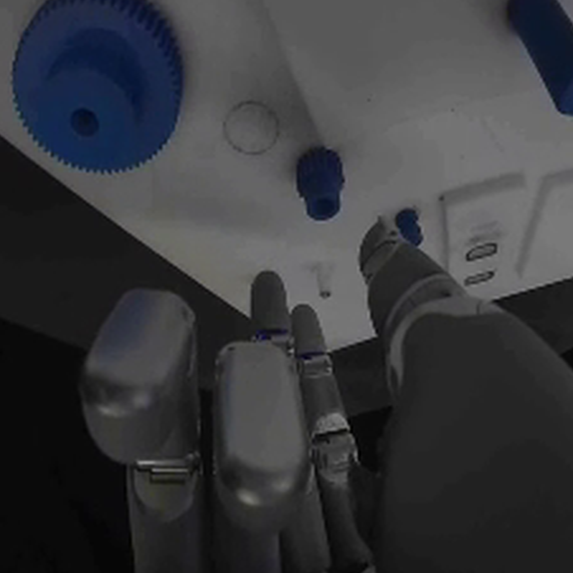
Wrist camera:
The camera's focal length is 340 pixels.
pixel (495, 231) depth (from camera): 0.194 m
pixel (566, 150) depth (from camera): 0.144 m
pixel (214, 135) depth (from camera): 0.146 m
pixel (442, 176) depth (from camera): 0.170 m
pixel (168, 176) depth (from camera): 0.160 m
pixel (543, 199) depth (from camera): 0.168 m
